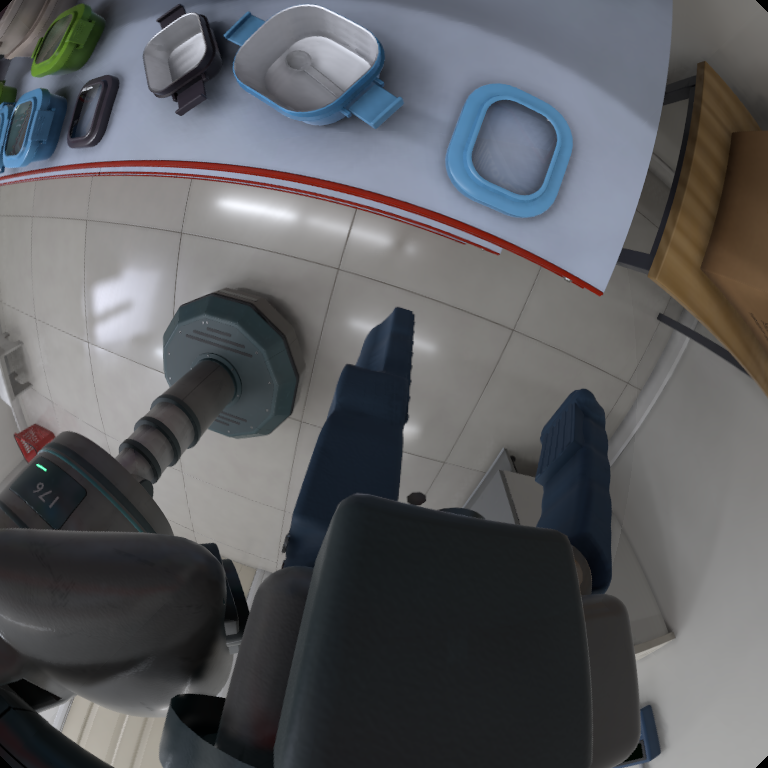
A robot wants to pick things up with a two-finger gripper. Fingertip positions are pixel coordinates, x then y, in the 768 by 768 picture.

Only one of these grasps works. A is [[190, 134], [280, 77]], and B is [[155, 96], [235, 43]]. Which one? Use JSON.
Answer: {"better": "B", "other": "slips"}

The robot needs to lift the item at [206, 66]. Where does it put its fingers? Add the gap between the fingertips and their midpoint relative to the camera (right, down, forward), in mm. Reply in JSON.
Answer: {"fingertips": [[159, 105], [229, 25]], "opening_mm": 89, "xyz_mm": [-155, -259, 133]}

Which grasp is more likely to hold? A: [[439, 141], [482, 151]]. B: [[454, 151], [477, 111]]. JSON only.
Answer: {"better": "A", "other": "too_narrow"}

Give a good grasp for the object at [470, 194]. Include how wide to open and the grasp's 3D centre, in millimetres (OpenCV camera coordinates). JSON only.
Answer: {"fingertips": [[440, 121], [491, 140]], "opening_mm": 38, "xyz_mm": [56, -174, 169]}

